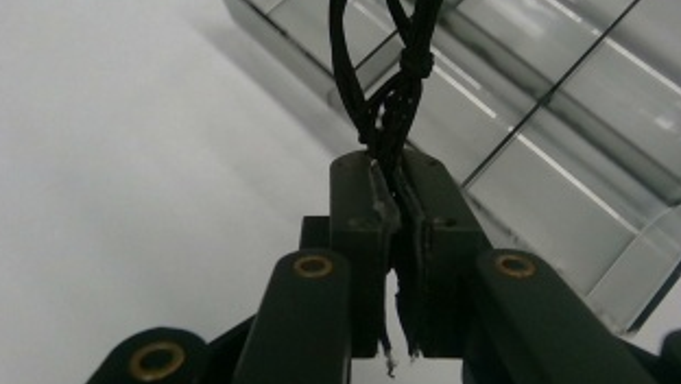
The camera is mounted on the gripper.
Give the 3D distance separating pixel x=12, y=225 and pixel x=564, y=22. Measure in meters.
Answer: 0.25 meters
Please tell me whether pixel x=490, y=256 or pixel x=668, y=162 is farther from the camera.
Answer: Pixel x=668, y=162
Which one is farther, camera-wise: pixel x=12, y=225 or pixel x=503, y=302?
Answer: Pixel x=12, y=225
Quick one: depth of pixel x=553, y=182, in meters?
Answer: 0.19 meters
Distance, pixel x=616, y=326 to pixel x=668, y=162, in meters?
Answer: 0.07 meters
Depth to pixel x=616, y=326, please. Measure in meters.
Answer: 0.18 meters
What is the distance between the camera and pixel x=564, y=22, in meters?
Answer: 0.21 meters
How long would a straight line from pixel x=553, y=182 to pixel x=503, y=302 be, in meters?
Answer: 0.14 meters
